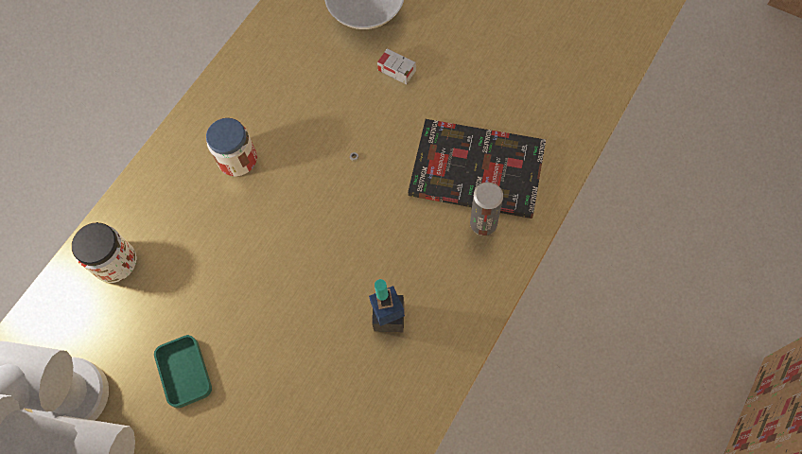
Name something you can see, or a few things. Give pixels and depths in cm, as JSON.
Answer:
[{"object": "cube", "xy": [388, 312], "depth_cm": 130.8}, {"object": "jar", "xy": [103, 252], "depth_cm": 136.7}]

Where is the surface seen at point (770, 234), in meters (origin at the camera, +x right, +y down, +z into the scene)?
(1.137, 0.022, 2.333)

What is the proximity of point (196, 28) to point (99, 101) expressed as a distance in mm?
425

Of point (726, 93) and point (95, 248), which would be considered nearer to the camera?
point (95, 248)

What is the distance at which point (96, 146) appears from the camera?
253.8 cm

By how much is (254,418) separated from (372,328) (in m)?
0.263

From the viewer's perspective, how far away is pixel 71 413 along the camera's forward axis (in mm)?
1327

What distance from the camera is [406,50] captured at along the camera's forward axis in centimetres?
163.8

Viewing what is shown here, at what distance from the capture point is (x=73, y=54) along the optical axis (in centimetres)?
268.6

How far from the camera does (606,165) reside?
244.2 cm

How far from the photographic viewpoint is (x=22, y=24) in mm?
2746

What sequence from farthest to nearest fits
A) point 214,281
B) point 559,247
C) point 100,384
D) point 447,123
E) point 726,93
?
point 726,93 → point 559,247 → point 447,123 → point 214,281 → point 100,384

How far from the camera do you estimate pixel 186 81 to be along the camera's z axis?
8.611ft

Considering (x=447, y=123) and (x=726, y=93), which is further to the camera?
(x=726, y=93)

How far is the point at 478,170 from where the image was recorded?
4.926ft

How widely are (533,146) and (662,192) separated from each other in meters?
1.047

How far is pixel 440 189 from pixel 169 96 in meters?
1.464

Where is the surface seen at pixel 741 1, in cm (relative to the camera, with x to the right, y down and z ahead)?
(120.3, -79.6, 267.2)
